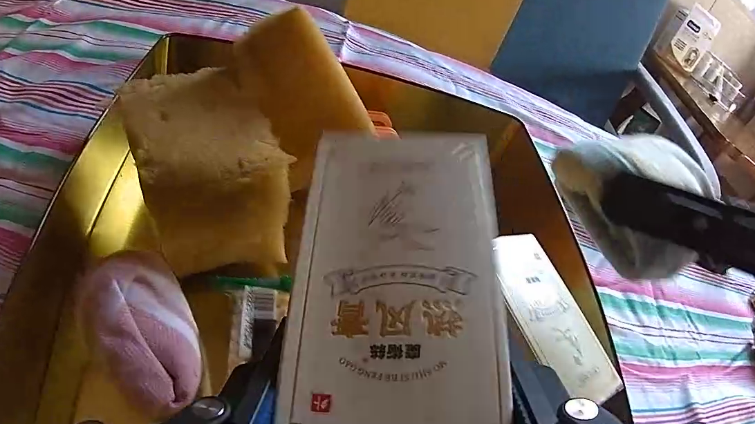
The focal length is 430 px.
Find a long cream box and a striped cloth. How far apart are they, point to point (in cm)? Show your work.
Long cream box: at (395, 350), depth ≈ 8.7 cm
Striped cloth: at (42, 66), depth ≈ 24.5 cm
Offset in the image plane ≈ 32.5 cm
Depth offset = 24.5 − 8.7 = 15.8 cm
Straight-line distance = √(offset in the image plane² + depth offset²) = √(32.5² + 15.8²) = 36.1 cm
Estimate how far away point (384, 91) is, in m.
0.29
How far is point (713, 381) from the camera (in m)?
0.28
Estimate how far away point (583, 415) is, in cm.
7.1
